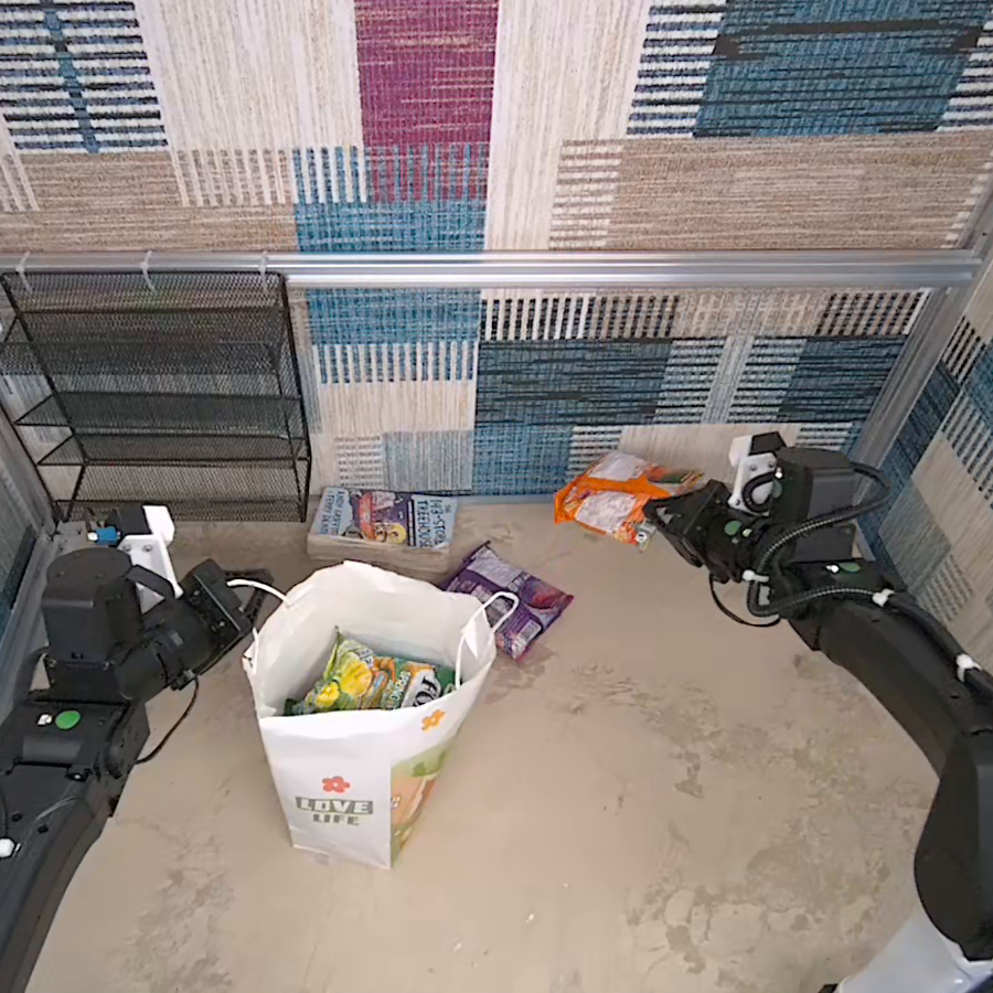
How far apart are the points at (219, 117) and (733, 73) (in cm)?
51.9
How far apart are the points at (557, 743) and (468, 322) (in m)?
0.537
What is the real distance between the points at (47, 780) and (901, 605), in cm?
61.1
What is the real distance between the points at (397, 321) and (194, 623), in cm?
55.5
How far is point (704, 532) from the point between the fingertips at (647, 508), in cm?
10.4
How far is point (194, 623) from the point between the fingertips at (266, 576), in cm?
11.4
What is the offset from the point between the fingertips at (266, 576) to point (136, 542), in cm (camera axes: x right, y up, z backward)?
-9.3, 2.8, 7.7
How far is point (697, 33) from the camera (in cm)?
80.7
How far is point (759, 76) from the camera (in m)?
0.841
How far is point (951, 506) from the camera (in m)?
1.059
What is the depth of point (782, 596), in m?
0.693
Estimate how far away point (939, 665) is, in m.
0.558
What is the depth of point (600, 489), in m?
0.965
